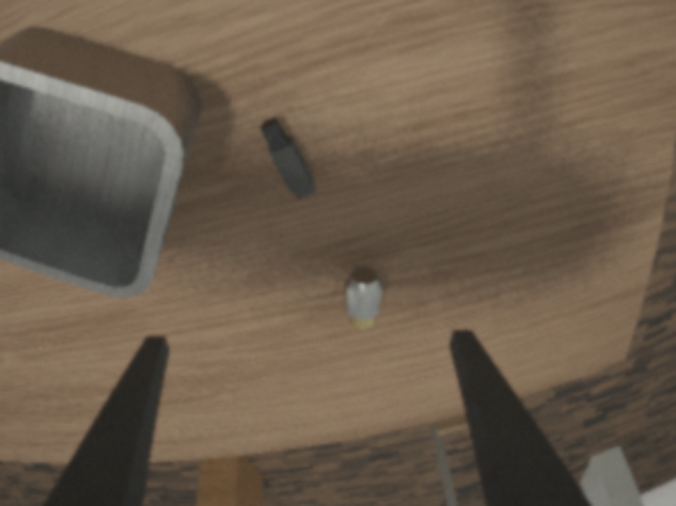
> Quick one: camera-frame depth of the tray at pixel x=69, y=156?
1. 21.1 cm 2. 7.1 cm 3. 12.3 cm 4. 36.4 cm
1. 21.1 cm
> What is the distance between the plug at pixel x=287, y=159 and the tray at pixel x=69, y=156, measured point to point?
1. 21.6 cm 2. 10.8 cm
2. 10.8 cm
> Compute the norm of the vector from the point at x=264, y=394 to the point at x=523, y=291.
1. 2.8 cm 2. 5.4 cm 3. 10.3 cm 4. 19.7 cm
4. 19.7 cm
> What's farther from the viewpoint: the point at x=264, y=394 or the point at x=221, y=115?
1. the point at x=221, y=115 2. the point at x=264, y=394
2. the point at x=264, y=394
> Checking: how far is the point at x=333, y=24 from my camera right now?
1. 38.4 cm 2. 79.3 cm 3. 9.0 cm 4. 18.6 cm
4. 18.6 cm
